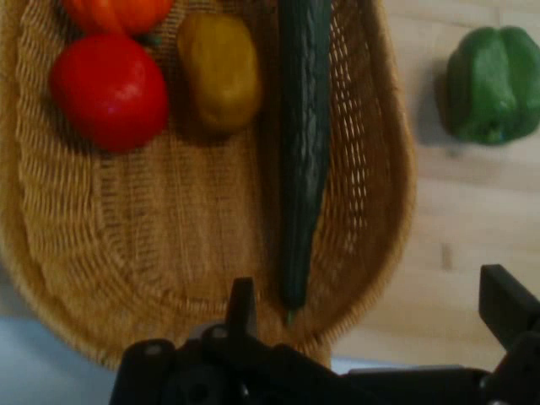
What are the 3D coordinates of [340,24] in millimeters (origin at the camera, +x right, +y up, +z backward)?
(53, 135, -390)

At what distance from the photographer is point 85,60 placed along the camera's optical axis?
33.0 centimetres

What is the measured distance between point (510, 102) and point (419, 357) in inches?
7.55

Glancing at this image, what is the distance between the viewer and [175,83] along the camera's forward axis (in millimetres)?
402

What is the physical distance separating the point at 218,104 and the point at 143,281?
134mm

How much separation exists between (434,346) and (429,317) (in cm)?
2.0

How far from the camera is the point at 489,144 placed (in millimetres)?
417

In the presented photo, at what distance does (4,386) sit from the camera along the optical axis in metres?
0.338

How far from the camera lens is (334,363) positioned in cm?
36.0

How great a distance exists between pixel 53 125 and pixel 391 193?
240mm

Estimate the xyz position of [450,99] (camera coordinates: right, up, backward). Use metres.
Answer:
(0.141, 0.080, -0.401)

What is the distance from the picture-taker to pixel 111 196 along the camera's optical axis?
0.373 metres

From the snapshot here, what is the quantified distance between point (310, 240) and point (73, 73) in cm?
18.8

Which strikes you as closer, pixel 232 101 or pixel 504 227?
pixel 232 101

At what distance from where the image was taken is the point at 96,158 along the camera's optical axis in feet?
1.244

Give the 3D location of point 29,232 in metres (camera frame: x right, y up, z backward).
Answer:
(-0.148, -0.019, -0.316)

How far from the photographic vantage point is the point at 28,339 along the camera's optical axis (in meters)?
0.348

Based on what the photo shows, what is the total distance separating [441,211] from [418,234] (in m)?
0.027

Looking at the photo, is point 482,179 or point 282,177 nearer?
point 282,177

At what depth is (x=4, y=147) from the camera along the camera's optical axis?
320 mm

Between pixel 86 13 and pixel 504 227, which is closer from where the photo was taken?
pixel 86 13
